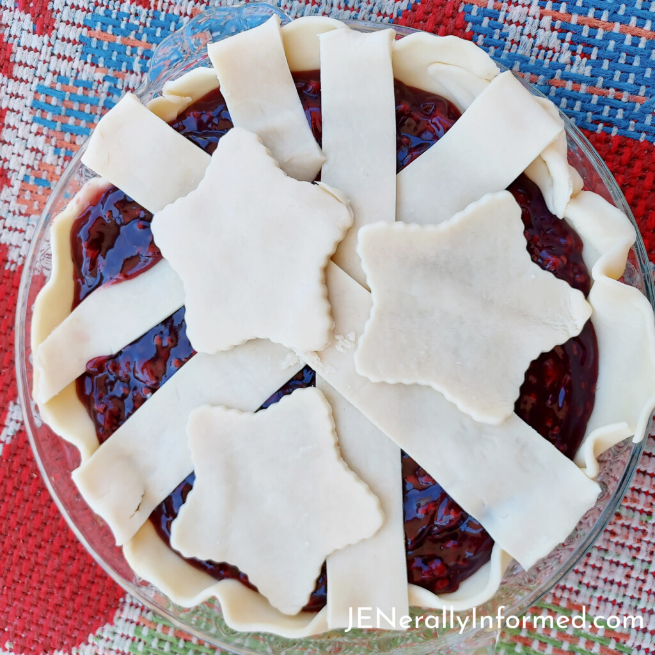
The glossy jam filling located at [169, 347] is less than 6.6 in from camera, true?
no
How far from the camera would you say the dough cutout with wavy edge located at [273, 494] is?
The depth is 14.5 in.
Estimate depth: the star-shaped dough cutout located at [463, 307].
14.1 in or so.
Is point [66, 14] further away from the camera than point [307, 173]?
yes
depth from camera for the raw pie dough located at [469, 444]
14.2 in from the camera.
